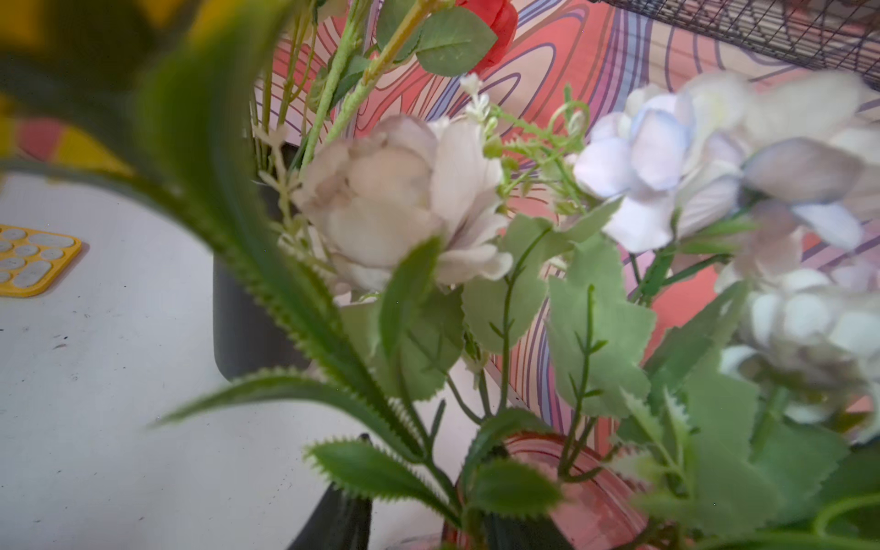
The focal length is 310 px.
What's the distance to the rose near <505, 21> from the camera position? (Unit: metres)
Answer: Approximately 0.246 meters.
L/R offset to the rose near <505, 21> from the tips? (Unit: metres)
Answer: Around 0.062 meters to the right.
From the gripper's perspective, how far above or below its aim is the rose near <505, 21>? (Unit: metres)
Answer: 0.147 meters up in the wrist view.
